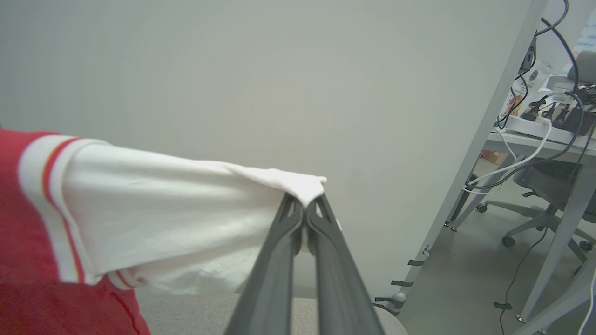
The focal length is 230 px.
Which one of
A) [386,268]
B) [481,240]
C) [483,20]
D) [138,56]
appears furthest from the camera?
[481,240]

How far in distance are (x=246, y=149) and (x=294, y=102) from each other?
143 mm

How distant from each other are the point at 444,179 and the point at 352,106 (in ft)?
0.83

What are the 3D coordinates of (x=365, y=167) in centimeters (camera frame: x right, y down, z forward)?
(14.4, 0.3, 47.8)

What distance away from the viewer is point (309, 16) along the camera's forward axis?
1.227 ft

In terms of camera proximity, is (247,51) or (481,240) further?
(481,240)

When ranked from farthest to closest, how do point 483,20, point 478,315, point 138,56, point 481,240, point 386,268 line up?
point 481,240 → point 478,315 → point 386,268 → point 138,56 → point 483,20

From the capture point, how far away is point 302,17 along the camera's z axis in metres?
0.38

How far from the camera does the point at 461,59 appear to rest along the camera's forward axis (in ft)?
1.22

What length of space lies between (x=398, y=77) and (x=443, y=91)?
8.4 centimetres

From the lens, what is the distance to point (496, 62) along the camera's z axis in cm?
36.7

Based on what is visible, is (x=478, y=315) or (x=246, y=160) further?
(x=478, y=315)

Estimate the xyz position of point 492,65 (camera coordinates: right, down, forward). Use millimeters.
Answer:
(328, -168, 370)

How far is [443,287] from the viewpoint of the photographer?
45.66 inches

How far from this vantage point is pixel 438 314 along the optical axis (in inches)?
40.12

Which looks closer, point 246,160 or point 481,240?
point 246,160

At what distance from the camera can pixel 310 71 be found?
411 millimetres

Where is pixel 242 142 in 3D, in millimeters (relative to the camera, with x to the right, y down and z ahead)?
(-113, -50, 482)

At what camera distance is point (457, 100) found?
401 millimetres

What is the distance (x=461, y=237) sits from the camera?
154.5 cm

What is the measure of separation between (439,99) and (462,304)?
3.872ft

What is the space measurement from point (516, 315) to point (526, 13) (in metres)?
1.39

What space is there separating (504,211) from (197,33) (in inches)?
101.53
